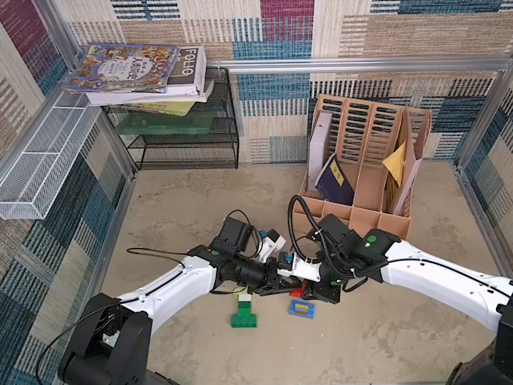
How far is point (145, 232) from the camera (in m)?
1.064
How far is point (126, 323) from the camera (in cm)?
44.1
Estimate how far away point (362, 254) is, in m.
0.581
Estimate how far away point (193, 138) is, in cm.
117.7
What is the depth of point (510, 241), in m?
1.025
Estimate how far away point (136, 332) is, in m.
0.435
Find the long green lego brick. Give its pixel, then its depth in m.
(238, 321), 0.865 m
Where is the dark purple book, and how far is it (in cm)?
(333, 183), 104.3 cm
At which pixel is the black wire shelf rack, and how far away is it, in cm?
(157, 139), 116.9 cm
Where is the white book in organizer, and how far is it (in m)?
(320, 140), 0.997 m
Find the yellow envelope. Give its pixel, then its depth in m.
(394, 163), 0.879 m
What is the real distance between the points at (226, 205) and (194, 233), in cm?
15.4
